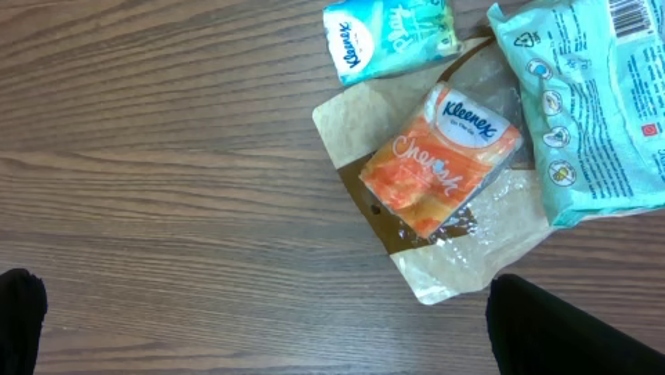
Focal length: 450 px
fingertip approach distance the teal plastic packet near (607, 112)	5.2 inches
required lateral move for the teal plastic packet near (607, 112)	right
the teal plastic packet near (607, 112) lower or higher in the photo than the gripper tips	higher
